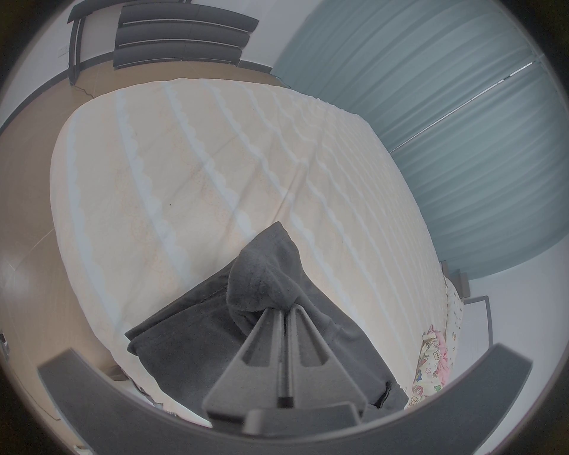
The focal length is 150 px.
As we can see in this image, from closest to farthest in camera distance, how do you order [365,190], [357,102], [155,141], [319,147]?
[155,141] → [319,147] → [365,190] → [357,102]

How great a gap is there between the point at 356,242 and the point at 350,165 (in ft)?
0.75

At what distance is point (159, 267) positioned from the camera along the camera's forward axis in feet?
0.35

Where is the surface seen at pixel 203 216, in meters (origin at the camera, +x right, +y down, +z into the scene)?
(-0.079, -0.011, 0.143)

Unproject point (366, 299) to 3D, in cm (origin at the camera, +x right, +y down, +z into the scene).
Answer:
(14.6, 12.7, 23.7)

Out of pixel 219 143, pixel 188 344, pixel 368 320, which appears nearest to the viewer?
pixel 188 344

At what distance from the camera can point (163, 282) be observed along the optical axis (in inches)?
4.12

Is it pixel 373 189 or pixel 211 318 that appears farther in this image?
pixel 373 189

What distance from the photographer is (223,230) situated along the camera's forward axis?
150mm

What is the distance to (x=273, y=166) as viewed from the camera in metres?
0.22

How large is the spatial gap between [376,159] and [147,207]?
779mm

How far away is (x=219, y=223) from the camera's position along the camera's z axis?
15.0cm

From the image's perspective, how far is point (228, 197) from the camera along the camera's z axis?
16.5 centimetres

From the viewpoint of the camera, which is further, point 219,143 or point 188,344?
point 219,143

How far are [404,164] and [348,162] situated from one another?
123.2cm

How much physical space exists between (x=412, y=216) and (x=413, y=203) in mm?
276

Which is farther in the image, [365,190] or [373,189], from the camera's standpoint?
[373,189]

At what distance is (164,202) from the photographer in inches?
4.90

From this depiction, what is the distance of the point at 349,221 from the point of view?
277 millimetres

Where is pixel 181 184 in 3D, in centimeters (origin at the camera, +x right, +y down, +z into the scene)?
(-10.6, -4.5, 13.9)

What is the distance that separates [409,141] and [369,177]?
1139 mm

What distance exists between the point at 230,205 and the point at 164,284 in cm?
10.1

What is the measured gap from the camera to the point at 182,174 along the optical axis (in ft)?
0.47
